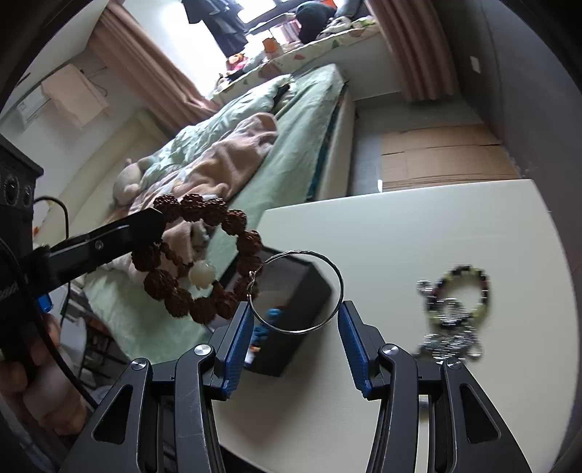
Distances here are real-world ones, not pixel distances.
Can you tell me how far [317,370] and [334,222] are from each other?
0.185 meters

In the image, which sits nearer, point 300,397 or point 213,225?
point 213,225

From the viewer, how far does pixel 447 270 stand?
183 millimetres

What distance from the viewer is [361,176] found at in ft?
3.292

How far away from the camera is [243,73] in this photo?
166.1 centimetres

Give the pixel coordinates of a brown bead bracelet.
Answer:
[204, 255]

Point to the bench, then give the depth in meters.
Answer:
(418, 232), 0.223 meters

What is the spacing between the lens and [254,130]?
585 mm

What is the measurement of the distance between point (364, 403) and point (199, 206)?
20.2 cm

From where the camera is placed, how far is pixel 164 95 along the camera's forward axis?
145.1 cm

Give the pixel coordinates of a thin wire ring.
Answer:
(340, 287)

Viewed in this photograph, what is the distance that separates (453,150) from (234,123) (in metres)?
0.992

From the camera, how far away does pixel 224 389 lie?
6.3 cm

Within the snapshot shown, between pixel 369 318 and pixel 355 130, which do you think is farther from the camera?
pixel 355 130

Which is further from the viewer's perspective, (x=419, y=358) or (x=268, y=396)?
(x=268, y=396)

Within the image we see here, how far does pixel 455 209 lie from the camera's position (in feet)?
0.689

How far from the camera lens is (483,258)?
16.5 centimetres

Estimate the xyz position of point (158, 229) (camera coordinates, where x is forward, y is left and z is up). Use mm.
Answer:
(104, 72, 11)

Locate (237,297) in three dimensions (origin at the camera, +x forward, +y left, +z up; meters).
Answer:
(0.136, 0.036, -0.030)

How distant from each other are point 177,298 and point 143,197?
50.79 inches

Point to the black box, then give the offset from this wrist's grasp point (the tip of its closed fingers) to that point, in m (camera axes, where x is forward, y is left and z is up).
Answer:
(291, 321), offset (0.067, 0.004, -0.028)
